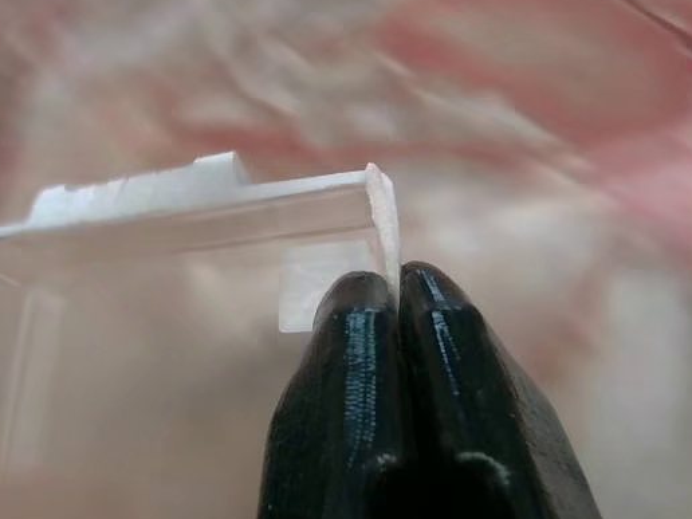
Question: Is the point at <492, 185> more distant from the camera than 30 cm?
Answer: no

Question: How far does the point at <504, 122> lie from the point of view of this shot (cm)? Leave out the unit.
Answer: 15.2

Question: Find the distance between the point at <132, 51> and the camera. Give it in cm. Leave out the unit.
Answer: 27.8

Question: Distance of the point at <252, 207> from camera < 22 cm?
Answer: yes

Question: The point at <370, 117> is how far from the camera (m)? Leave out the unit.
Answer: 0.171

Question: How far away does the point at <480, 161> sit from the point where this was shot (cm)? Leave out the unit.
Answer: 14.8

